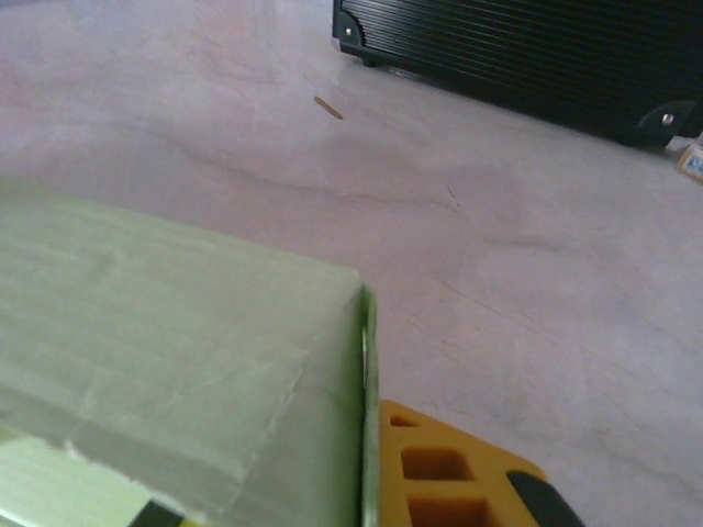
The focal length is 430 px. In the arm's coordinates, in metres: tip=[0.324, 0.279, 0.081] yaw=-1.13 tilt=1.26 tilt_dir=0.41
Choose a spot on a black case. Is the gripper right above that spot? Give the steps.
Black case: at (613, 66)
Where the gripper would land: (337, 522)
Error right in the image ≈ 0.179 m
Error up in the image ≈ 0.255 m
Image right, in the arm's axes = (cos(yaw), sin(yaw)) = (cos(-1.13), sin(-1.13)) = (0.427, -0.904)
Image up, in the arm's axes = (-sin(yaw), cos(yaw)) = (0.904, 0.427)
Move = error right · image right + error up · image up = 0.179 · (0.427, -0.904) + 0.255 · (0.904, 0.427) = (0.307, -0.053) m
Target = tip + move = (0.324, 0.279) + (0.307, -0.053) = (0.631, 0.226) m
Length of the move = √(0.307² + (-0.053)²) = 0.312 m
Lined up (within 0.02 m)? 0.312 ≥ 0.02, so no
